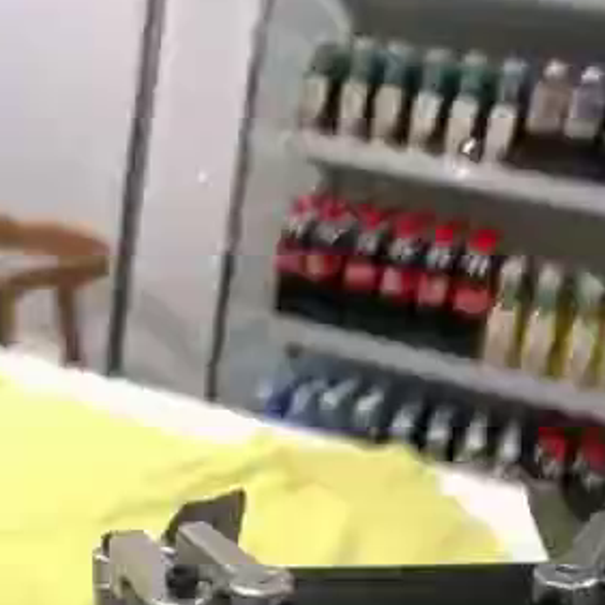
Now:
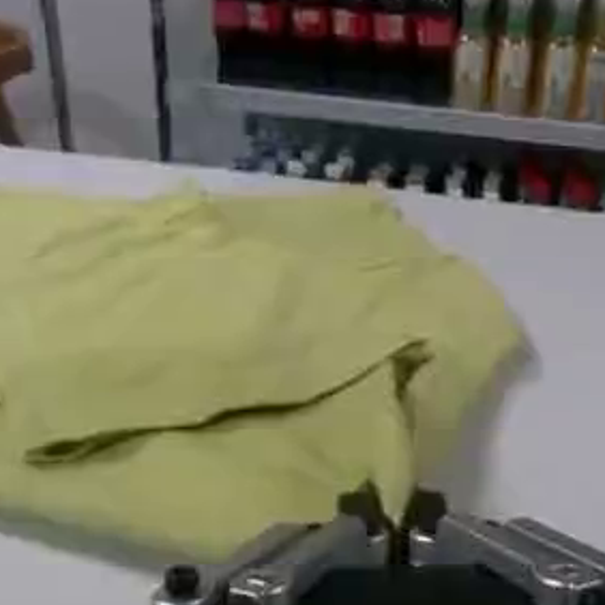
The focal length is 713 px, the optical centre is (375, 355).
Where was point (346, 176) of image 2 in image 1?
[377, 411]
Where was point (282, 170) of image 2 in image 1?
[317, 397]
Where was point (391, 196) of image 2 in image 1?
[428, 460]
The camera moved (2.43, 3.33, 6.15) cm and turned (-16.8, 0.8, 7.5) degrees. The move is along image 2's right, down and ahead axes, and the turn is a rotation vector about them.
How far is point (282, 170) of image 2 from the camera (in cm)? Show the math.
Same point in image 1: (317, 397)
Lens distortion: small
With the camera's turn undone = (317, 397) rotated by (16.8, -0.8, -7.5) degrees = (298, 194)
Disparity in y = 194 - 170 = 24 px
Pixels from centre = 194 - 355 = -161 px
Depth = (focal length * move down - pixels from centre * move ahead) / disparity = (713 * 3.33 - (-161) * 6.15) / 24 = (2374.29 - (-990.15)) / 24 = 3364.44 / 24 = 140.2 cm
